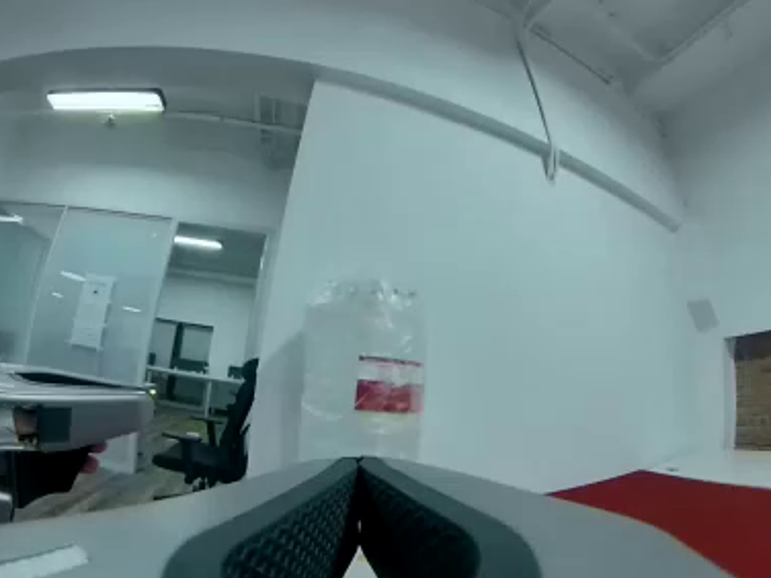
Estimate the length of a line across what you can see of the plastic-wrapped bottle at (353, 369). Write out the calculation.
Real size: about 21.4 cm
Edges: (306, 369), (423, 369)
Size in the image = 423 - 306 = 117 px
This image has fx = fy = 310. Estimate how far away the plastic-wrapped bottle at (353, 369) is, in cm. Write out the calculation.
Distance from the camera = focal length * real size / size in the image = 310 * 21.4 / 117 = 56.7 cm
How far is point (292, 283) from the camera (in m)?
0.78
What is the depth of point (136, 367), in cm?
228.3
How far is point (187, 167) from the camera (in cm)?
241.8
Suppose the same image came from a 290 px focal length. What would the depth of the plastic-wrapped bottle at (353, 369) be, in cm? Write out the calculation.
Distance from the camera = focal length * real size / size in the image = 290 * 21.4 / 117 = 53.0 cm
